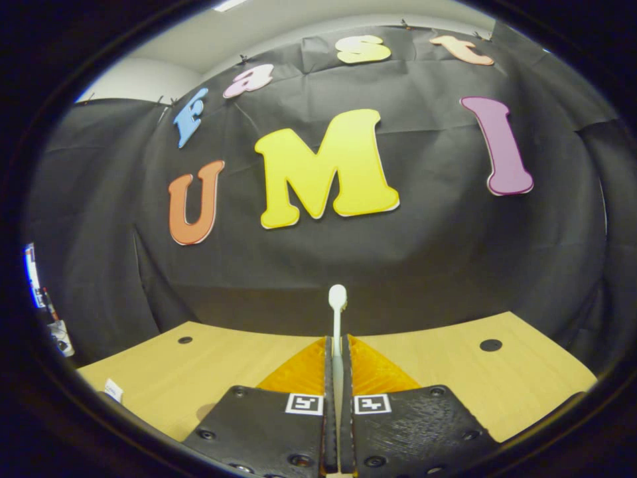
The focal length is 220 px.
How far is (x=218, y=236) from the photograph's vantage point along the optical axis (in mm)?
591

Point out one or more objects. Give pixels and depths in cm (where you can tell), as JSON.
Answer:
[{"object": "wooden desktop", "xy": [444, 364], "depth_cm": 29.8}, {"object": "toothbrush", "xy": [336, 319]}]

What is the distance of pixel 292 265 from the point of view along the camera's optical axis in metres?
0.524

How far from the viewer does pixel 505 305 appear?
369 millimetres

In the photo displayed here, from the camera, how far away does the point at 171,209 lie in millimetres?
676

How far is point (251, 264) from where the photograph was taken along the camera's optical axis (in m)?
0.554

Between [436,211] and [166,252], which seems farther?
[166,252]

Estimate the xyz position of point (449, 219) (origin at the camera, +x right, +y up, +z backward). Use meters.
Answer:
(0.280, 0.050, -0.395)

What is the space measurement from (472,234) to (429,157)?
0.220 meters

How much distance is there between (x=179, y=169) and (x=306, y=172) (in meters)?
0.571

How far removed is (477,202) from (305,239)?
416mm

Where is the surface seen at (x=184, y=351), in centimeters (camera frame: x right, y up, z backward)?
(-42.2, -37.5, -46.0)

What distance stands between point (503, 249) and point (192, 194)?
94.1 centimetres

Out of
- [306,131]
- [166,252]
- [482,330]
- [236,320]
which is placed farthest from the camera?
[166,252]

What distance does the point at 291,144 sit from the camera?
52.9cm

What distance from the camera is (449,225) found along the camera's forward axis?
0.397 metres

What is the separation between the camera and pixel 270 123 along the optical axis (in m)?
0.558

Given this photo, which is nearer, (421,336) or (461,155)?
(461,155)
